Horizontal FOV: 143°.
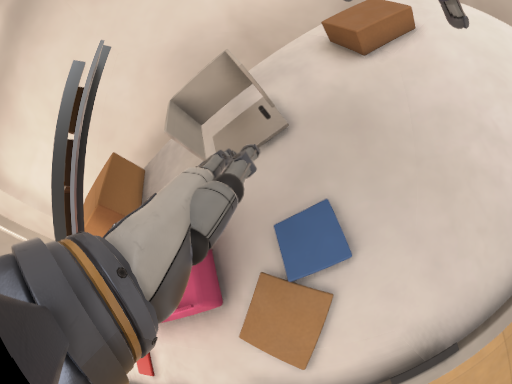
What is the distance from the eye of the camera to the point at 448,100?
18.1cm

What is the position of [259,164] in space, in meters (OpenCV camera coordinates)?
(0.006, -0.046, 0.338)

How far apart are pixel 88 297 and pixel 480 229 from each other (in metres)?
0.297

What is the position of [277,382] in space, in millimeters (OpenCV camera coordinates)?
(26, 234, 173)

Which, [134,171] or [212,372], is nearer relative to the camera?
[212,372]

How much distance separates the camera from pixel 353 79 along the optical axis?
29.7 cm

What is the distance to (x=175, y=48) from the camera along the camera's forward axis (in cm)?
59.0

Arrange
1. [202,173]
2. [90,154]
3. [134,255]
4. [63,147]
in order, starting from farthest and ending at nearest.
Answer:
1. [90,154]
2. [63,147]
3. [202,173]
4. [134,255]

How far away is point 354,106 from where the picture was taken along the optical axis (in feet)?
0.904

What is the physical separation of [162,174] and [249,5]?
26.73 inches

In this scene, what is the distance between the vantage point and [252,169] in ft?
0.509

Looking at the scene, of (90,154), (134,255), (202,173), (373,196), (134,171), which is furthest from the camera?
(90,154)

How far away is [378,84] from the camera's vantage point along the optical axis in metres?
0.263

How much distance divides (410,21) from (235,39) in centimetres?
60.8

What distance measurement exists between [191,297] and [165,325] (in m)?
0.163

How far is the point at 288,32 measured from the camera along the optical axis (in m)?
0.646

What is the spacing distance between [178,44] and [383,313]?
2.941ft

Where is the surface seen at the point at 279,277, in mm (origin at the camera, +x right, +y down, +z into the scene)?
(29, 107, 239)

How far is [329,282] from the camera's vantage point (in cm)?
20.3

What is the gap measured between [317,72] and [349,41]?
0.334 ft

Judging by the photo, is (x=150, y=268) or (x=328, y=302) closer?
(x=150, y=268)

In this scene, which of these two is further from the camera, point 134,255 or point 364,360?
point 364,360

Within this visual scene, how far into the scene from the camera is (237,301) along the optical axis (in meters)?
0.256
